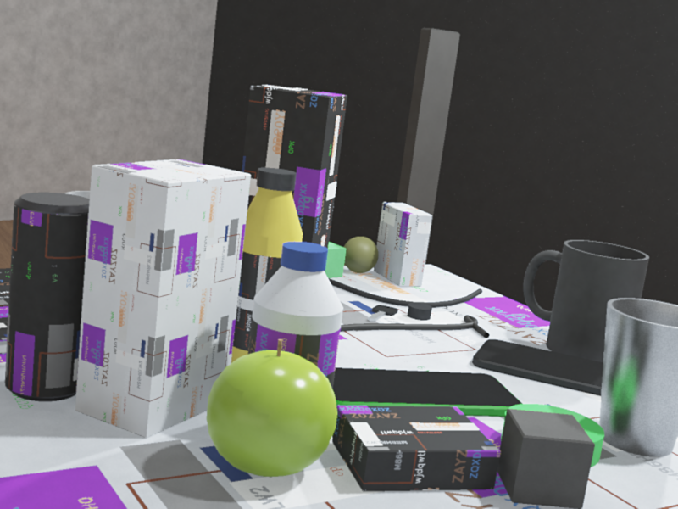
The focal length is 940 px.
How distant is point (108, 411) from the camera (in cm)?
60.7

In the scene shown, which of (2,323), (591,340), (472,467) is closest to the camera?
(472,467)

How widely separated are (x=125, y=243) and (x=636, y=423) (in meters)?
0.373

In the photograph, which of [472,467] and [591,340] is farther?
[591,340]

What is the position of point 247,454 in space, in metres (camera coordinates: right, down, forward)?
(-0.052, 0.113, 0.535)

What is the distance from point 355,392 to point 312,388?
0.517 feet

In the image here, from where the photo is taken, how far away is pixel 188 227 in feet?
1.923

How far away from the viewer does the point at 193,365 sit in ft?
2.044

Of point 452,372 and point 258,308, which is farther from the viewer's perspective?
point 452,372

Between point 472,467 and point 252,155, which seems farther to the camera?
point 252,155

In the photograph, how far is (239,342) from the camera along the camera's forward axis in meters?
0.739

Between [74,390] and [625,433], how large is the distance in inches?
15.19

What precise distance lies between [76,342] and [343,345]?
10.61 inches

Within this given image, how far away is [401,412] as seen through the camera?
619mm

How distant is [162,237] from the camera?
567mm

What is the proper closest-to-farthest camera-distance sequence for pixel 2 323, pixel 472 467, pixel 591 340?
pixel 472 467 < pixel 2 323 < pixel 591 340

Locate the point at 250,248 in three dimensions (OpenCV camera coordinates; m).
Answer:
(-0.068, -0.005, 0.722)

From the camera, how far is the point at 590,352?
86.6cm

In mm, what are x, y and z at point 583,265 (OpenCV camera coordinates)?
(223, 10, 858)

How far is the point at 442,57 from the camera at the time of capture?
7.295 ft

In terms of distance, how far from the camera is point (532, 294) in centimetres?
93.0

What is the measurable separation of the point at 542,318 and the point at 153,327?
1.529 ft

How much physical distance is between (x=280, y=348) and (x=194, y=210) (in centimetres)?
10.4
